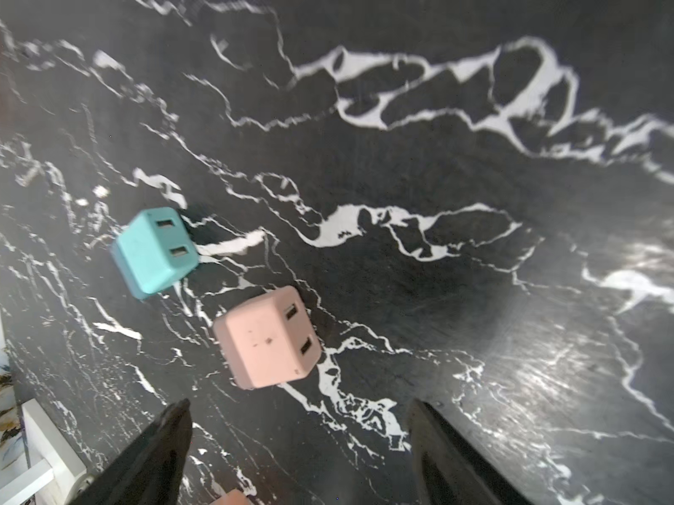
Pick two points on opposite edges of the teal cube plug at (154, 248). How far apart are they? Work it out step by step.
True size ≈ 5.1 cm
Edges: (118, 267), (187, 232)
Apparent size = √((187 - 118)² + (267 - 232)²) = 77 px
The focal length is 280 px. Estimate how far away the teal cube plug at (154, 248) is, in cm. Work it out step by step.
Depth = focal length × true size / apparent size = 280 × 5.1 / 77 = 18.5 cm
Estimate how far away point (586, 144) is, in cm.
8.9
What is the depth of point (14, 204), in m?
0.318
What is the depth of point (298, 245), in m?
0.150
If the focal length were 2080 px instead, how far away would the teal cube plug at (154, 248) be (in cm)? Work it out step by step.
Depth = focal length × true size / apparent size = 2080 × 5.1 / 77 = 137.8 cm
